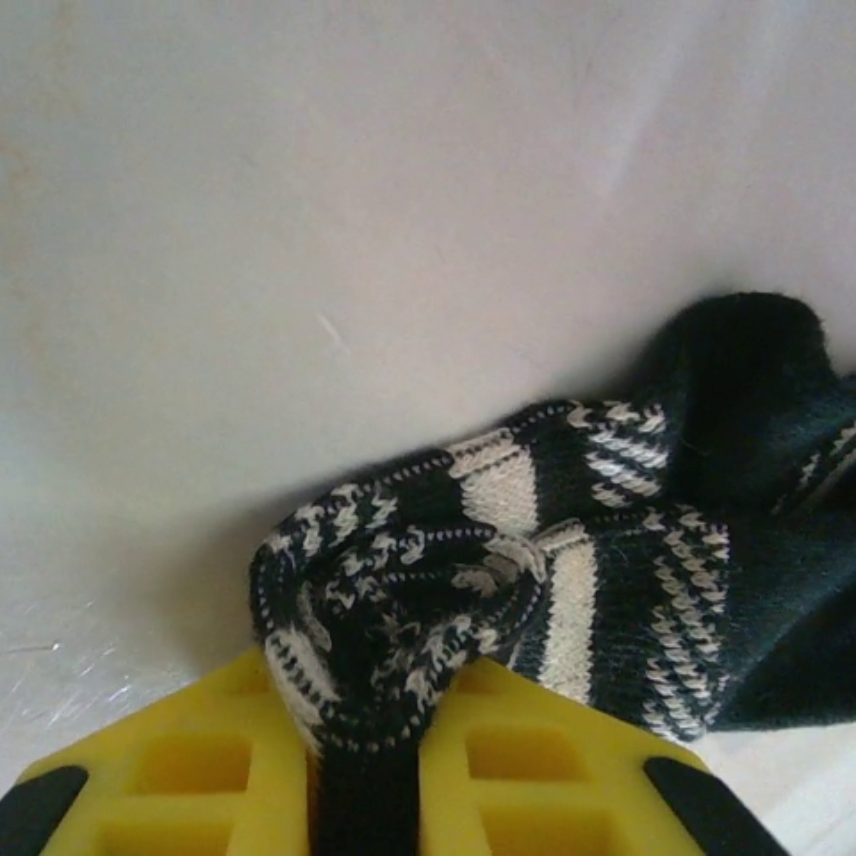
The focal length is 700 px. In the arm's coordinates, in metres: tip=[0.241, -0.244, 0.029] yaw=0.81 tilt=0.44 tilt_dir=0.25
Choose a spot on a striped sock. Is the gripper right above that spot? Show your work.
Striped sock: at (530, 571)
Spot straight below the gripper: (330, 614)
Gap right in the image ≈ 0.021 m
Gap up in the image ≈ 0.017 m
Image right, in the arm's axes = (cos(yaw), sin(yaw)) = (cos(0.81), sin(0.81)) = (0.689, 0.724)
Image up, in the arm's axes = (-sin(yaw), cos(yaw)) = (-0.724, 0.689)
Move = gap right × image right + gap up × image up = 0.021 × (0.689, 0.724) + 0.017 × (-0.724, 0.689) = (0.002, 0.027) m
New position = tip + move = (0.241, -0.244) + (0.002, 0.027) = (0.243, -0.217) m
Length of the move = √(0.002² + 0.027²) = 0.027 m
Lined up (within 0.02 m)? 0.027 ≥ 0.02, so no
